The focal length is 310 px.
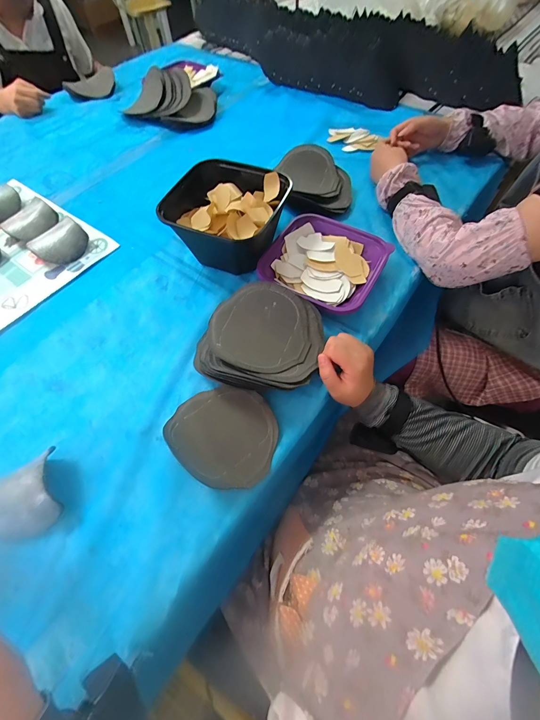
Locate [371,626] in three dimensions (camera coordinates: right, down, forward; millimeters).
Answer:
(73, 193, 228)

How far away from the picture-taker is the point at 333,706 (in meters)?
0.212

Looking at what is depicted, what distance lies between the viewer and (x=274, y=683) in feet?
1.336

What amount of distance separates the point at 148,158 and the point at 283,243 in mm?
467

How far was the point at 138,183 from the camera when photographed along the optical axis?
27.89 inches

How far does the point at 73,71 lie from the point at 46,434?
1.404 meters

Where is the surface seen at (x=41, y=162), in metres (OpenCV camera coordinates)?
(-0.555, -0.479, 0.763)

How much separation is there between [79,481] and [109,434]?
65 millimetres

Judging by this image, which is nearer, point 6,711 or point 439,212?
point 6,711

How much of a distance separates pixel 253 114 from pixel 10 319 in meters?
0.770

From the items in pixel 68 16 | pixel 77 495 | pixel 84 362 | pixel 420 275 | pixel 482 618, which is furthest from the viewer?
pixel 68 16

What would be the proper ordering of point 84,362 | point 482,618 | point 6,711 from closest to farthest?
point 482,618 → point 6,711 → point 84,362

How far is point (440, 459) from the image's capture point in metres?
0.438

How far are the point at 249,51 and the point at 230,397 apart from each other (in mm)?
1213

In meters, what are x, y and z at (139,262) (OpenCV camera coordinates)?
(-0.243, -0.182, 0.584)

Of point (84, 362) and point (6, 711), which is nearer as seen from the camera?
point (6, 711)

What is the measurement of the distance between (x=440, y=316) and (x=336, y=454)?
1.252 ft

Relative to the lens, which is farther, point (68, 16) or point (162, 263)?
point (68, 16)

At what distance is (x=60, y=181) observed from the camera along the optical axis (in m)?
0.721

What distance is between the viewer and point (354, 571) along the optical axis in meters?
0.282

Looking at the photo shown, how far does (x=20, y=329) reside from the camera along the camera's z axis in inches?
20.34

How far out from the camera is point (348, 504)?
0.470m

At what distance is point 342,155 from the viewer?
0.737 m
